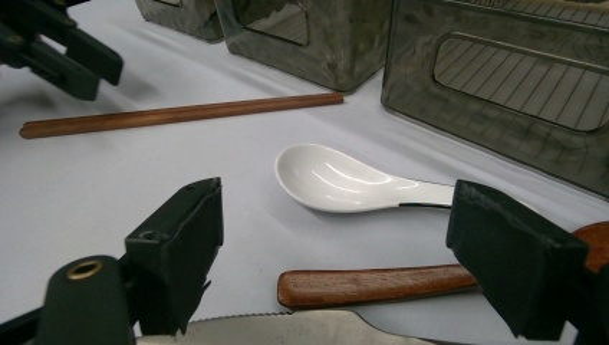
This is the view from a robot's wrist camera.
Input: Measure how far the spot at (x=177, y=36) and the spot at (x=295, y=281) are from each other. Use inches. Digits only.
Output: 12.9
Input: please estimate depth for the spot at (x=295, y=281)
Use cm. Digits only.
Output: 13.8
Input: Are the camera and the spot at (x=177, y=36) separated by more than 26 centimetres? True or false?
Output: True.
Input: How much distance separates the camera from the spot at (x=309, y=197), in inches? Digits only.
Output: 6.4
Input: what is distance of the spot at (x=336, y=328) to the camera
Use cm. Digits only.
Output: 12.5
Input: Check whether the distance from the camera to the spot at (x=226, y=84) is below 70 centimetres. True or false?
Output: True.
